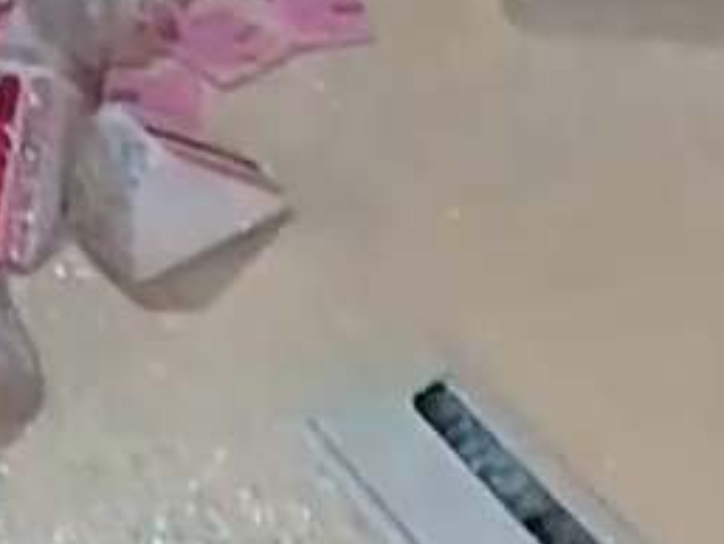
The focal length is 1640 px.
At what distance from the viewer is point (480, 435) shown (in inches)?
26.51

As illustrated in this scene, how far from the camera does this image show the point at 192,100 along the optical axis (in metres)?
0.859

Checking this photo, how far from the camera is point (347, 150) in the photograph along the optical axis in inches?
33.62

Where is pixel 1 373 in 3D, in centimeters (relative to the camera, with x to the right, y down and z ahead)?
(-15.3, 4.3, 68.9)

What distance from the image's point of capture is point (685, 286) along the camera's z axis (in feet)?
2.788

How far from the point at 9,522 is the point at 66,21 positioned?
0.306 meters

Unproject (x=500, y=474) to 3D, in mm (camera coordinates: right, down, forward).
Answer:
(56, 82, 660)

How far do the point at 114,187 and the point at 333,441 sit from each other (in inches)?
5.92

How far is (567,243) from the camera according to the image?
860 millimetres

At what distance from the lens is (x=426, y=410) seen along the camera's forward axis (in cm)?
67.7

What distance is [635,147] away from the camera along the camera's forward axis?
2.837 ft

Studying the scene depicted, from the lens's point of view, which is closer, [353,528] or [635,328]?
[353,528]

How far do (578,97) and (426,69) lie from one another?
3.20 inches

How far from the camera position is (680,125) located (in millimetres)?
866

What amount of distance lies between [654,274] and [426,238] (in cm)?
11.9

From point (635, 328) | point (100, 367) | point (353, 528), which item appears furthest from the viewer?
point (635, 328)

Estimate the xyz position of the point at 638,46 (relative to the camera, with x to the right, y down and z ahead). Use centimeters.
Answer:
(14.4, -11.7, 86.9)

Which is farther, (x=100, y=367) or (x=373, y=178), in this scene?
(x=373, y=178)

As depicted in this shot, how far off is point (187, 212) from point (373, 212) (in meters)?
0.138

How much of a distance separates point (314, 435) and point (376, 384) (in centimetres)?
3.7

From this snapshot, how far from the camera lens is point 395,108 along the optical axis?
33.77 inches

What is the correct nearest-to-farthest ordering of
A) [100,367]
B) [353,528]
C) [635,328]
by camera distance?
[353,528] < [100,367] < [635,328]
